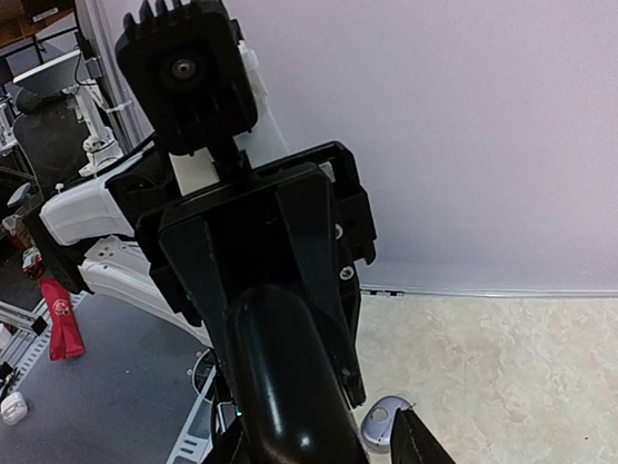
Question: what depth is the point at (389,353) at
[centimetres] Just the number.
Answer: 43.9

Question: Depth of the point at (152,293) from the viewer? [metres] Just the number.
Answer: 0.365

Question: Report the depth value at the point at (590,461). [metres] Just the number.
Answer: 0.262

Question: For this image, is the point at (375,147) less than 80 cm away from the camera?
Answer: Yes

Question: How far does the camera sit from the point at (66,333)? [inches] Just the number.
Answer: 20.8

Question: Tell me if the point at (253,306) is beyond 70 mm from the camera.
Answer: Yes

